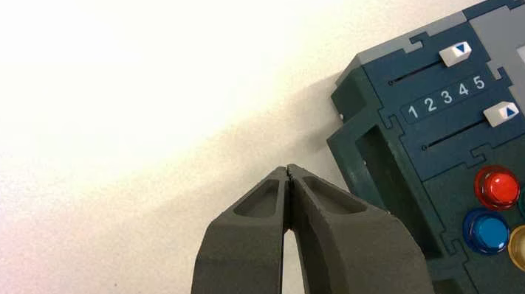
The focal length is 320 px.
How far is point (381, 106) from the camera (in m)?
0.245
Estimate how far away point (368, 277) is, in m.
0.069
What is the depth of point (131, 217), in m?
0.308
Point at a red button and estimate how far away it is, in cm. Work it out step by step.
Location: (495, 185)
Edge pixels: (496, 166), (496, 209)
Size in pixels = 209 - 166 = 43 px
True size ~ 3.2 cm
Depth = focal length * true size / size in pixels = 320 * 3.2 / 43 = 23.8 cm
